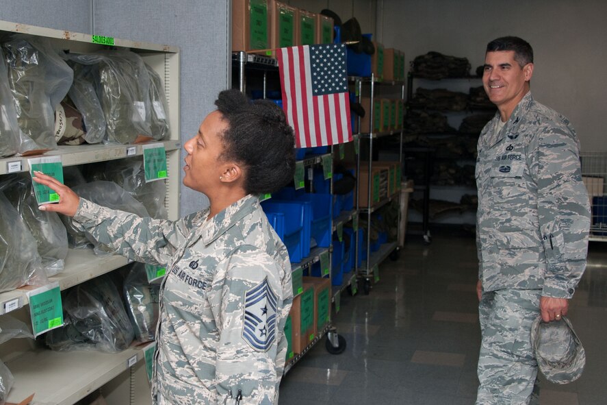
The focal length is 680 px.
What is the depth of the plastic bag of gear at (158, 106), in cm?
288.2
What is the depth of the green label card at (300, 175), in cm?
394.9
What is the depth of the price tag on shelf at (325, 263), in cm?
450.8
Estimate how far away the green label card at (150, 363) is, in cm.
276.2
